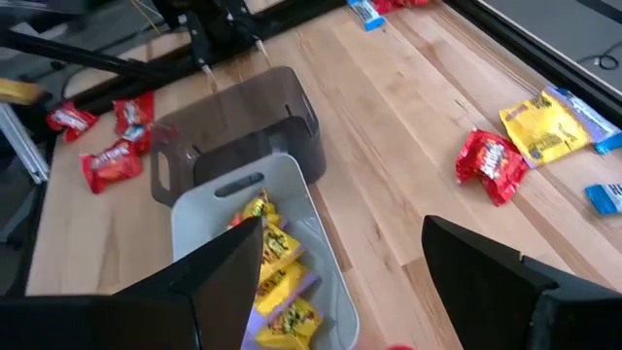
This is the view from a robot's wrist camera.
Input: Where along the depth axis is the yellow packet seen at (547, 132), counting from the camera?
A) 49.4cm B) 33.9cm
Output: B
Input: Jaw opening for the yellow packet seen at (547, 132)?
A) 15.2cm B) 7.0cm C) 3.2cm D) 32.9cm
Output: B
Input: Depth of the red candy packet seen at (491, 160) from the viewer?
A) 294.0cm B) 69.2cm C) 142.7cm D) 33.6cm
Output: D
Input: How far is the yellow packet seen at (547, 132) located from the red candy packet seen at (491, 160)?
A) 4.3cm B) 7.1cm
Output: B
